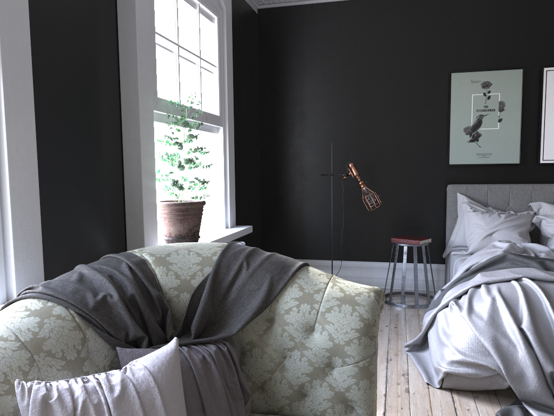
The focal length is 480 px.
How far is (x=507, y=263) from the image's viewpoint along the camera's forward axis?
3737 millimetres

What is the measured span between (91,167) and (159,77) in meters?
0.98

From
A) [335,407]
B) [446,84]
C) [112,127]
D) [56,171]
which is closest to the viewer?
[335,407]

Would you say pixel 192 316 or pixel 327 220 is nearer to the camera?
pixel 192 316

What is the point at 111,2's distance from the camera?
118 inches

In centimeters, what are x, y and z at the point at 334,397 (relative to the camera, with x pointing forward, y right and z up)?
(200, 24, -75)

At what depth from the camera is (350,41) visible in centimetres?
585

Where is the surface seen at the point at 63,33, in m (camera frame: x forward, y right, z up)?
(2.59, -1.15, 0.99)

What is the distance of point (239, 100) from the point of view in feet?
17.9

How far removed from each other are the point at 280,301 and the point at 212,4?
3.27 meters

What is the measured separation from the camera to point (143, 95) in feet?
10.3

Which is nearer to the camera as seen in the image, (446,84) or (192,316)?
(192,316)

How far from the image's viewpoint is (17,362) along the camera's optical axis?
1465mm

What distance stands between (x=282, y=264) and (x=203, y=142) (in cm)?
287

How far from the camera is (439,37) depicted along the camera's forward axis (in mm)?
5597

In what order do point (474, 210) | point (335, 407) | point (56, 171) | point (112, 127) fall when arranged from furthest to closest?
point (474, 210) > point (112, 127) > point (56, 171) > point (335, 407)

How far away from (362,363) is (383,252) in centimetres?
412

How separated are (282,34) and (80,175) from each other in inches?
160

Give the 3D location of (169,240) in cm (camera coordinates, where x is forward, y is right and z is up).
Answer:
(354, -80, -17)

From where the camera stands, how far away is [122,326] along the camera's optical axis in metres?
1.81

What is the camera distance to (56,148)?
2544mm

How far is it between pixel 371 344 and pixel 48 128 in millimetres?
1928

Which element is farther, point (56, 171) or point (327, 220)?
point (327, 220)
